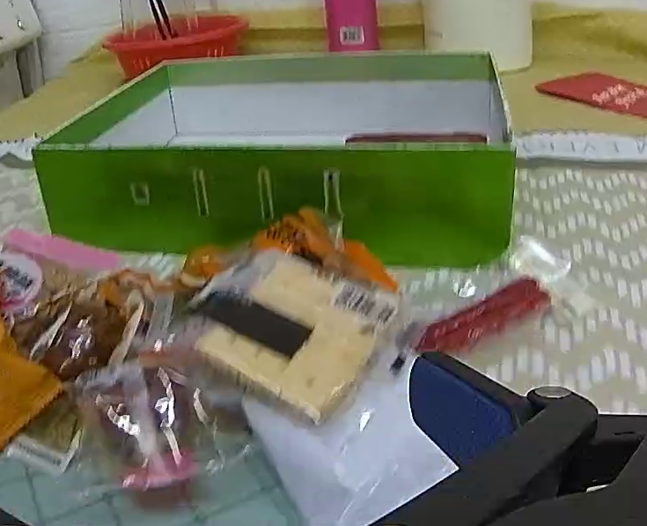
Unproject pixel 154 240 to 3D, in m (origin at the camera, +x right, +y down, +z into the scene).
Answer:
(-0.099, -0.013, 0.378)

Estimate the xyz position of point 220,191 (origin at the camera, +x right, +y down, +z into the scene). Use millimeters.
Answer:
(-55, -38, 351)

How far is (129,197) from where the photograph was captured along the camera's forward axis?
36.6cm

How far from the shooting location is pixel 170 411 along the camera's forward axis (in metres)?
0.23

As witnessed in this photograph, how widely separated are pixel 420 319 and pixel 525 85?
44.3 centimetres

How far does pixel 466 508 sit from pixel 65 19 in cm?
99.0

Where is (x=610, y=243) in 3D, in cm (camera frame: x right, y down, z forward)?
(16.8, -0.7, 35.7)

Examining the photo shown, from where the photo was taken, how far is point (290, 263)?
262 millimetres

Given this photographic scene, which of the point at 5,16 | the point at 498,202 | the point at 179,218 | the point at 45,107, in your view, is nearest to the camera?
the point at 498,202

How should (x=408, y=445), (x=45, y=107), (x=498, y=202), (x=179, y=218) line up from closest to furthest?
(x=408, y=445) → (x=498, y=202) → (x=179, y=218) → (x=45, y=107)

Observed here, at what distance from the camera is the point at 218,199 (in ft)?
1.16

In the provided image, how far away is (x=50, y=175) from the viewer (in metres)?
0.37

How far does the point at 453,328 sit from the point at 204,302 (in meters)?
0.11

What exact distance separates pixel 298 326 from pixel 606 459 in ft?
0.52

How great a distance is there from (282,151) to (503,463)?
0.884ft

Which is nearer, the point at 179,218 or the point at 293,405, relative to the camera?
the point at 293,405

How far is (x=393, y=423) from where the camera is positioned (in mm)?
219

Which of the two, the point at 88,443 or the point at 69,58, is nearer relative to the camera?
the point at 88,443

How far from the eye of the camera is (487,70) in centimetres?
48.8

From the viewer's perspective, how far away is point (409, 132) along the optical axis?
20.58 inches

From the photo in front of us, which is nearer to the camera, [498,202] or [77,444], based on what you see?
[77,444]

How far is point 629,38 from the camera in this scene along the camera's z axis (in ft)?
2.40

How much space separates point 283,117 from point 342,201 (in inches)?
8.76
